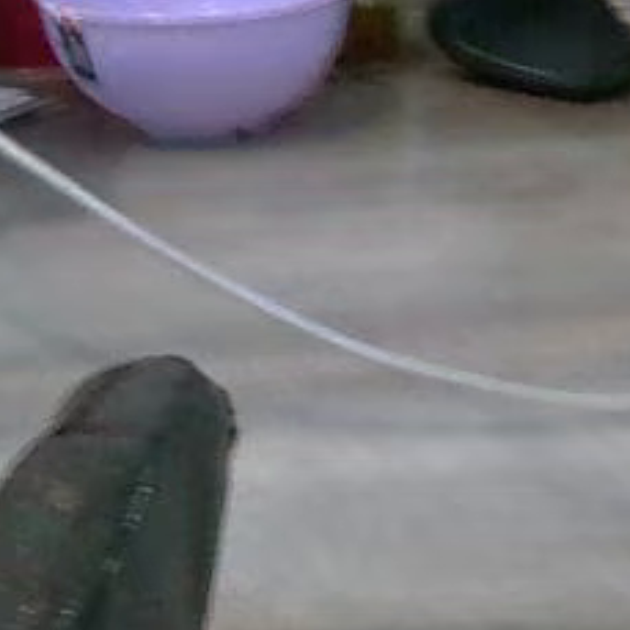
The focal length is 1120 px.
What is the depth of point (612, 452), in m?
0.262
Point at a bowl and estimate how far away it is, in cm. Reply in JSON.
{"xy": [204, 48], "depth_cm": 44.1}
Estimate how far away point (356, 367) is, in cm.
29.8
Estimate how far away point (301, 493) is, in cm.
25.0
